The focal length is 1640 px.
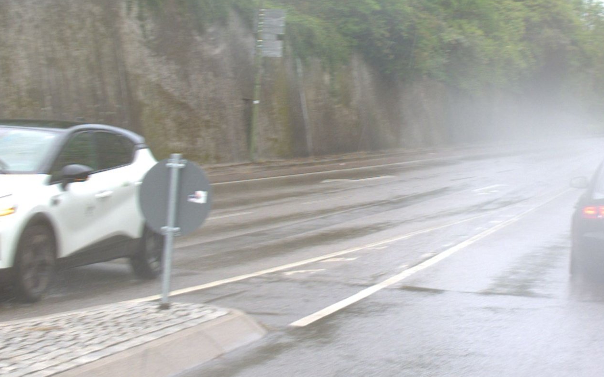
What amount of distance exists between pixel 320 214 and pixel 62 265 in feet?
38.7

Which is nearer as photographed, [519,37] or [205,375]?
[205,375]

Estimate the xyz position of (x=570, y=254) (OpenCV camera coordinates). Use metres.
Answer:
(2.88, 0.70, 17.63)

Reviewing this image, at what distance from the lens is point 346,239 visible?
2155 centimetres

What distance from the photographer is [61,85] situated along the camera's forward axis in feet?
99.5

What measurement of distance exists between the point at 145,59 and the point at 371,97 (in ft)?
55.5

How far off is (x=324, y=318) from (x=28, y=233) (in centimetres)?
262

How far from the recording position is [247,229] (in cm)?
2252

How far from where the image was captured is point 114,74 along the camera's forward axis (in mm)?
32677

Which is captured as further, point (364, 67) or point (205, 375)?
point (364, 67)

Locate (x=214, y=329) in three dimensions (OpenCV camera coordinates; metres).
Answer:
(-0.61, 0.98, 11.43)

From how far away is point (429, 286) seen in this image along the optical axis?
16.2m

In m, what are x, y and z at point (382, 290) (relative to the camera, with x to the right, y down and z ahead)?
(0.77, 0.97, 15.80)

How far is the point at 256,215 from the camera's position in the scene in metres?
25.3

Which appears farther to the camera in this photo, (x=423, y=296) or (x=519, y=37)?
(x=519, y=37)

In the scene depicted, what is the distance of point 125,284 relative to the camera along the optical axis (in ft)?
51.3

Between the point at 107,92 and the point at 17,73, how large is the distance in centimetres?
370

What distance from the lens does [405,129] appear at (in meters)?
53.5

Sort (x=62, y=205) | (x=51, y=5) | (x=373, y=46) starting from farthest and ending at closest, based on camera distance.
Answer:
1. (x=373, y=46)
2. (x=51, y=5)
3. (x=62, y=205)

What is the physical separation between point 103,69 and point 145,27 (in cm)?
260

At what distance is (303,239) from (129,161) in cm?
552

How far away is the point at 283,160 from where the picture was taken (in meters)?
40.4

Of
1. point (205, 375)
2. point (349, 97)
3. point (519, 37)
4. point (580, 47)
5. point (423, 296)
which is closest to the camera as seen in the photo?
point (205, 375)
